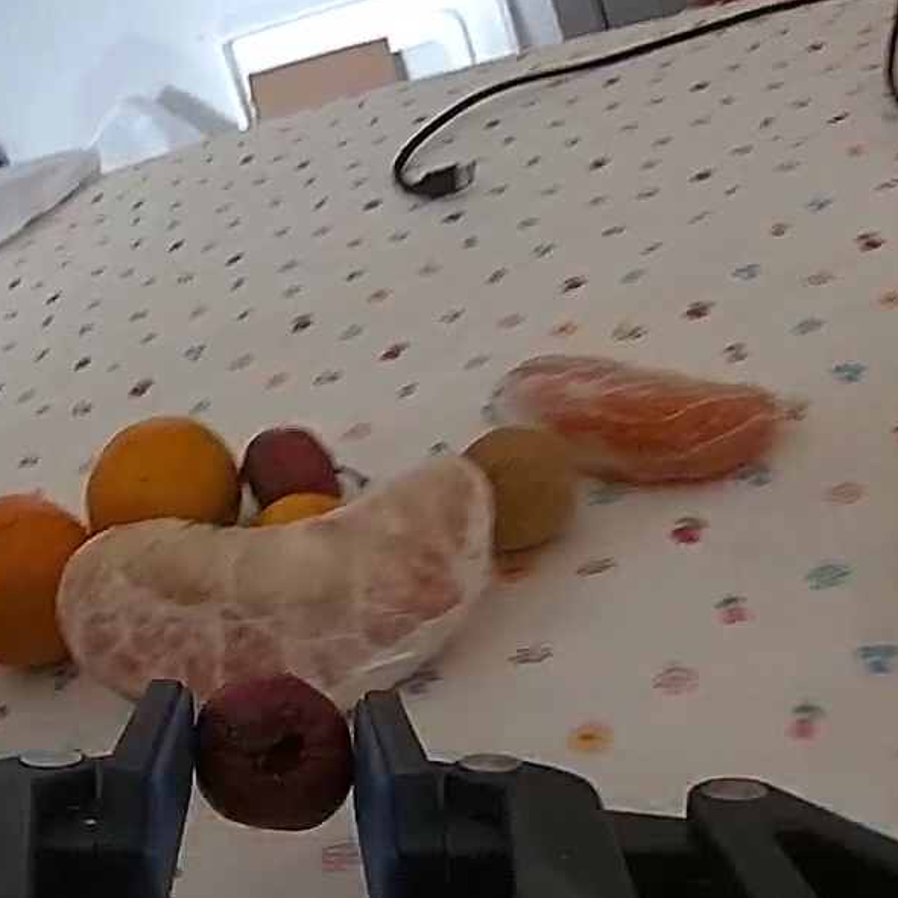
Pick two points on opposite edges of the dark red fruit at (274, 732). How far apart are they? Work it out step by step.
Real size ≈ 1.7 cm
Endpoints: (274, 676), (274, 830)
Apparent size = 830 − 676 = 154 px
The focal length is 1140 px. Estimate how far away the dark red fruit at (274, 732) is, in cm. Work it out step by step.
Distance from the camera = focal length × real size / apparent size = 1140 × 1.7 / 154 = 12.6 cm
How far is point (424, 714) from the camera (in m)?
0.211
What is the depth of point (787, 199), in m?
0.314
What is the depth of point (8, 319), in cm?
47.5
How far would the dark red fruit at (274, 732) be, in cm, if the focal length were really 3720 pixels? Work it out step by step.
Distance from the camera = focal length × real size / apparent size = 3720 × 1.7 / 154 = 41.1 cm
